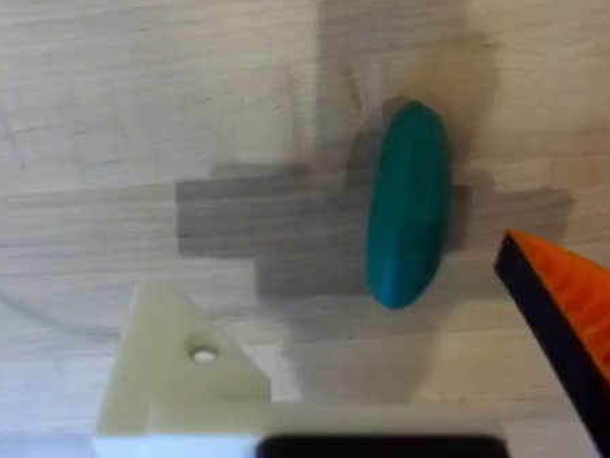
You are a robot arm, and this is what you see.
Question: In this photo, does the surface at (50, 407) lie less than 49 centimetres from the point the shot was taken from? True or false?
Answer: true

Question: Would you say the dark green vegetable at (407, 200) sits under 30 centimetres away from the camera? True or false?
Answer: true

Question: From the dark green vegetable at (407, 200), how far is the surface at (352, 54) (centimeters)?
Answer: about 6 centimetres

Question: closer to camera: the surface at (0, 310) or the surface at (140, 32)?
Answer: the surface at (140, 32)

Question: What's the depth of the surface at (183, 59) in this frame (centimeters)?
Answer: about 20 centimetres

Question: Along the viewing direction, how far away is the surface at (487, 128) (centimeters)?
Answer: about 22 centimetres

